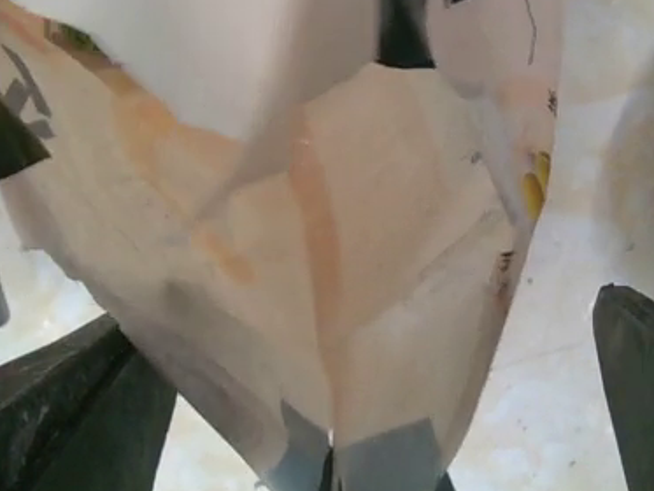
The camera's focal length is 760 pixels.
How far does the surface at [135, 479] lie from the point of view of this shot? about 12.8 cm
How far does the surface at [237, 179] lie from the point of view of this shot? about 8.7 cm
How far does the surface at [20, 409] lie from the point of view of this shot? about 9.2 cm
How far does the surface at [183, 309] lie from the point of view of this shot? about 10.0 cm
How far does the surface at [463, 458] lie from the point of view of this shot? about 28.1 cm
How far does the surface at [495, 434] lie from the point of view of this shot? about 27.7 cm
